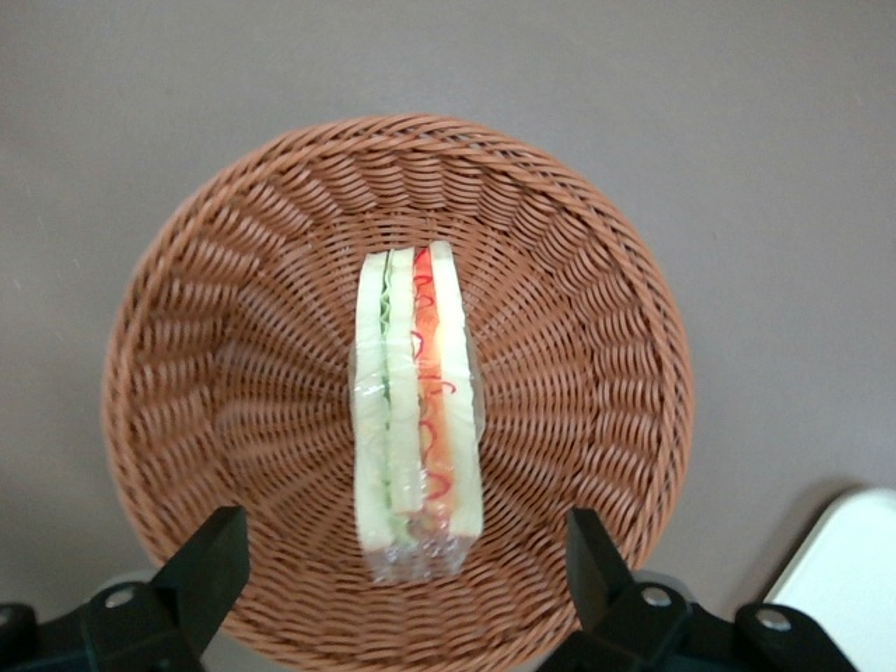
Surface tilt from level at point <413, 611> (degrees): 55°
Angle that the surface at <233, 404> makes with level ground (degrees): 6°
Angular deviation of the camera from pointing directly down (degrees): 6°
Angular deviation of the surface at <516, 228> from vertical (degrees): 26°
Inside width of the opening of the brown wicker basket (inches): 10.5 in
